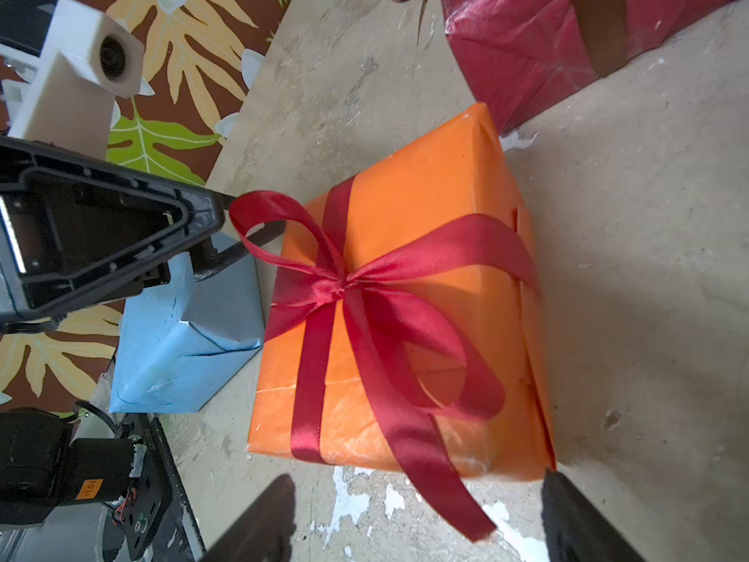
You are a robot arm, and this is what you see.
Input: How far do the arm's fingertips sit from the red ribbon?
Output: 5.8 cm
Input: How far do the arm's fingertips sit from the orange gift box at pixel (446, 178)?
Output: 10.8 cm
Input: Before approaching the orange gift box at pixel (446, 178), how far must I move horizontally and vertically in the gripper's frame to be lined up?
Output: right: 1.1 cm, up: 6.7 cm
